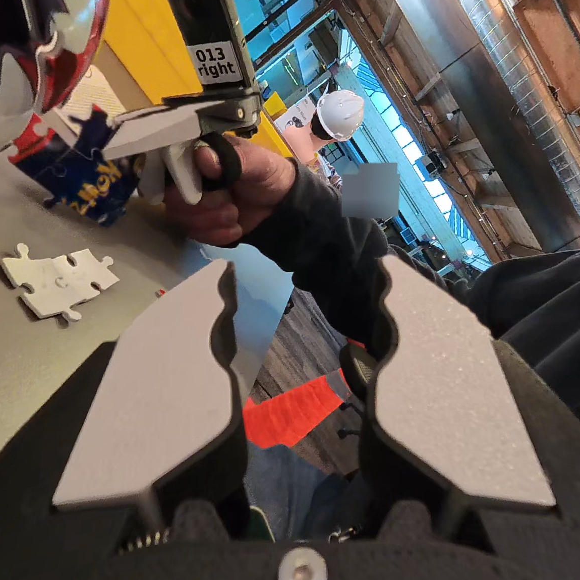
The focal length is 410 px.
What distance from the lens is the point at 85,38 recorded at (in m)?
0.10

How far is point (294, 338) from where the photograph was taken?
2890mm

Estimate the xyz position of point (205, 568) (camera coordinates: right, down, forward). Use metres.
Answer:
(-0.010, 0.034, 0.050)

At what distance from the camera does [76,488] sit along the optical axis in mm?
63

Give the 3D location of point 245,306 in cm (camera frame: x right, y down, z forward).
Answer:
(-4.0, 1.6, 38.4)

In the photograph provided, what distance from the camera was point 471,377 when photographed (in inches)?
3.14

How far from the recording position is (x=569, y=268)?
36.6cm

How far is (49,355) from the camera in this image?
16.5 centimetres

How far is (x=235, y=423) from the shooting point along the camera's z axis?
0.07 meters

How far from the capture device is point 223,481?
73mm

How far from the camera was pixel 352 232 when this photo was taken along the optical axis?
381 mm
